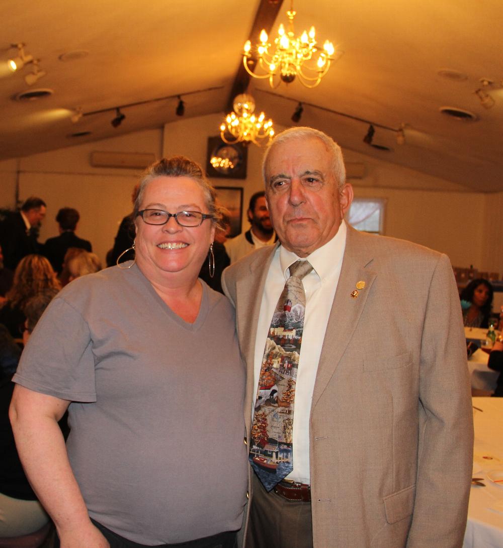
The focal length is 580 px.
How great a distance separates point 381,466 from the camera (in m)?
1.56

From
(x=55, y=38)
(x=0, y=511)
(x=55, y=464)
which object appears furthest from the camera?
(x=55, y=38)

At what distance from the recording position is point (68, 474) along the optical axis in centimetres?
147

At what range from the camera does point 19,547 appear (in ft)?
7.78

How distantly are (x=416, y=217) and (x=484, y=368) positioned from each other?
8099mm

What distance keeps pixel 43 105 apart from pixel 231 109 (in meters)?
4.23

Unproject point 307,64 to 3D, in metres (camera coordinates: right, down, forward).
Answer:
(0.68, -2.56, 7.02)

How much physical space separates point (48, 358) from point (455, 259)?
11788 mm

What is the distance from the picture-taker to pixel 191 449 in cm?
157

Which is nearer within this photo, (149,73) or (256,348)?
(256,348)

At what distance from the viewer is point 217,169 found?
11.7 meters

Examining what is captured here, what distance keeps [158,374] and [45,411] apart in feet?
0.98

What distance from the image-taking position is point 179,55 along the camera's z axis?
703 centimetres

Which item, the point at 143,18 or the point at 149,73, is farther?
the point at 149,73

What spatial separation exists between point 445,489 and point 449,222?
11.3 m

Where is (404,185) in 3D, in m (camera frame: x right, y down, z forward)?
(3.21, -1.87, 12.15)

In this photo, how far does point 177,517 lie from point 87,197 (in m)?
11.1

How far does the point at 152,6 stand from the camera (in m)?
5.14

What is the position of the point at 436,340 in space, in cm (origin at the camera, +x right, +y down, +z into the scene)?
(51, 18, 159)

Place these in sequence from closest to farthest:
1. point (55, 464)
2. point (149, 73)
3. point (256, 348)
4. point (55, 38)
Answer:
1. point (55, 464)
2. point (256, 348)
3. point (55, 38)
4. point (149, 73)

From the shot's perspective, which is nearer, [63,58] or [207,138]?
[63,58]

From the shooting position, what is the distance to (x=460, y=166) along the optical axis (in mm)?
10242

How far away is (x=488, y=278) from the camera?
34.6ft
